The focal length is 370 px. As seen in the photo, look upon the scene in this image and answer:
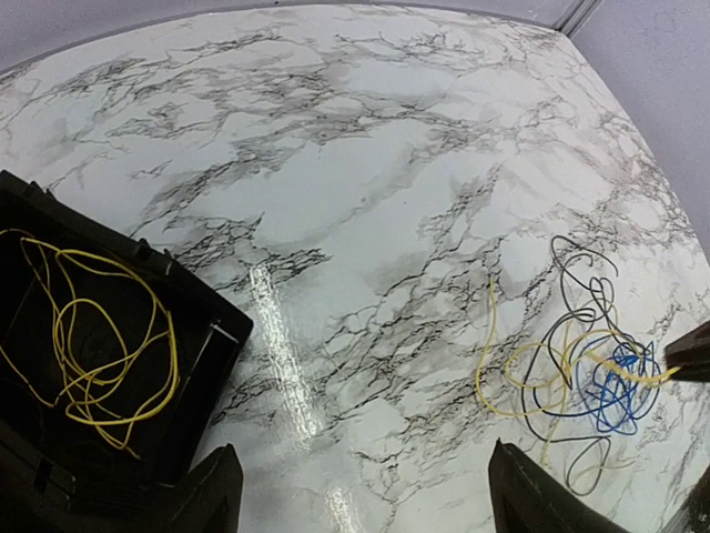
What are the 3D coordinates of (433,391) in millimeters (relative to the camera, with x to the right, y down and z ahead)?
(49, 80, 246)

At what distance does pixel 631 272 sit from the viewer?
13.35 inches

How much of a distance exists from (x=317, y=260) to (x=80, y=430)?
0.635ft

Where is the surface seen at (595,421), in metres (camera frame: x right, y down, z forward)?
(0.204, 0.129, 0.267)

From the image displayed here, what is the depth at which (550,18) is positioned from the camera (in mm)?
519

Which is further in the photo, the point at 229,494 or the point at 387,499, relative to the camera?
the point at 387,499

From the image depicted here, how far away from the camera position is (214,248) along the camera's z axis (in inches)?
9.60

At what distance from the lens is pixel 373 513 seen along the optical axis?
20.8 centimetres

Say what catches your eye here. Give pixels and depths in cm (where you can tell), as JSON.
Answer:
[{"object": "blue cable", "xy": [615, 389]}, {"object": "loose yellow cable", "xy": [94, 355]}, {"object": "black tray", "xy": [204, 379], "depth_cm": 17.8}, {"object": "black cable", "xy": [524, 394]}]

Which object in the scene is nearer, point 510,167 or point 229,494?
point 229,494

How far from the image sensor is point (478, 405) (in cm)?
24.9

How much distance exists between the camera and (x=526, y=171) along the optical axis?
1.126 feet

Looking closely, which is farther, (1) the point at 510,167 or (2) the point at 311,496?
(1) the point at 510,167

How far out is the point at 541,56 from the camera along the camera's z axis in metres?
0.453

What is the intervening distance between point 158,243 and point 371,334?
0.529 feet

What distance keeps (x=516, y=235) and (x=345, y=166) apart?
6.27 inches

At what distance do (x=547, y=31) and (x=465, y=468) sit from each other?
2.173ft

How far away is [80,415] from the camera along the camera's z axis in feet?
0.567
